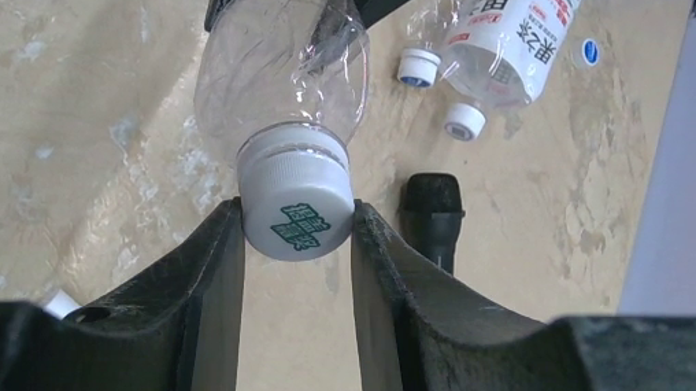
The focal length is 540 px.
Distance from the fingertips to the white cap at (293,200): 2 centimetres.
